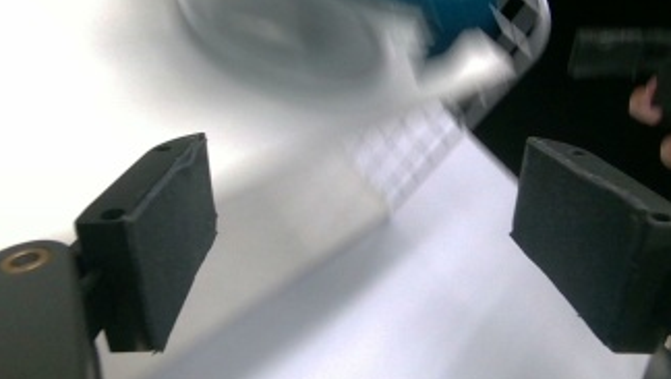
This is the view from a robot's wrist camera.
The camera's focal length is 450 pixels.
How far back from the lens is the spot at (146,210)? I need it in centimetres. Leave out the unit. 7.4
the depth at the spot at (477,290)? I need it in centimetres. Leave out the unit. 45.8
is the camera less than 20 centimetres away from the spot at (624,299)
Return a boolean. true
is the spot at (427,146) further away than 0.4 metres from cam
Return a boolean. true
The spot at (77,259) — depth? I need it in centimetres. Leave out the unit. 7.2
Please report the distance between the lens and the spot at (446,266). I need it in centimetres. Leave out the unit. 46.1
